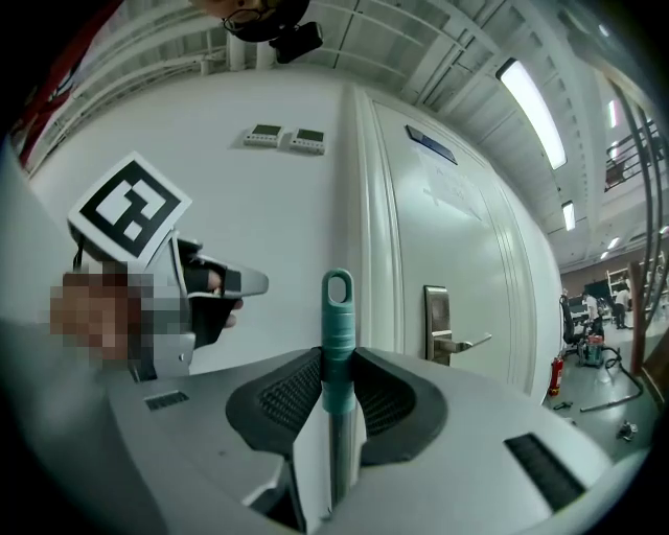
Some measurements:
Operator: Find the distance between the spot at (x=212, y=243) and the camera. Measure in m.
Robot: Approximately 0.222 m
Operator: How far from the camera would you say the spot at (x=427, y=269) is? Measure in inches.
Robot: Approximately 13.3 in
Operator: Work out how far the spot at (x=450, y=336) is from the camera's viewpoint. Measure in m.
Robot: Approximately 0.299 m
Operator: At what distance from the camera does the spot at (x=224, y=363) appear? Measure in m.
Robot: Approximately 0.183 m
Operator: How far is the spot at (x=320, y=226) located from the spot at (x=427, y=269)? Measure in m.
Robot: Approximately 0.257 m
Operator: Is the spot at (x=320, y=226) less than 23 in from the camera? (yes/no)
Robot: Yes
